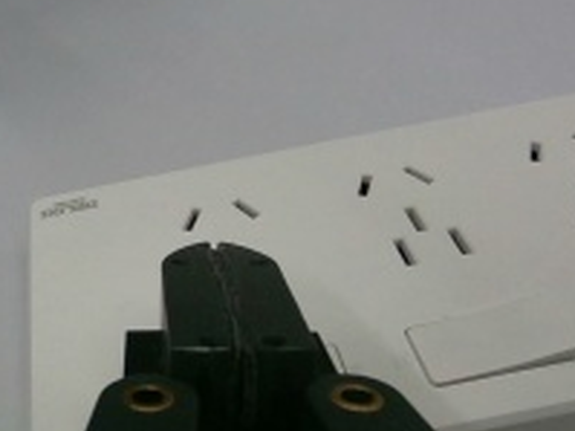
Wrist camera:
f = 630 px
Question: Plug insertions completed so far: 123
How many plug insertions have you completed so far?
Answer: 123 plug insertions

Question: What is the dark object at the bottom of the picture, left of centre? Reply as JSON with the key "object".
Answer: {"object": "robot gripper"}

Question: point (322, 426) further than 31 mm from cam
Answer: Yes

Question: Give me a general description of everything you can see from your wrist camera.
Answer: A white panel with slotted electrical outlets and what looks like a wide rocker switch fills much of the view, set against a plain grey background. My dark gripper jaws reach up from the bottom of the picture, in front of the panel. There is some small, blurry printing near the panel's upper left corner.

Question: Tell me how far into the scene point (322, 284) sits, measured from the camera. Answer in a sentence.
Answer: The distance from the camera to point (322, 284) is 140 mm.

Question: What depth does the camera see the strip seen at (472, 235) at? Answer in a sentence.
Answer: In this image, the depth of the strip seen at (472, 235) is roughly 151 mm.

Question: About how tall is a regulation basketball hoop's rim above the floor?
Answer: A regulation basketball rim is about 3.05 metres (10 feet) above the floor.

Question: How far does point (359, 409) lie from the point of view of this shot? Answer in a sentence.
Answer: In this image, the depth of point (359, 409) is roughly 71 mm.

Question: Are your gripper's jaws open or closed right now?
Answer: Closed, or very nearly

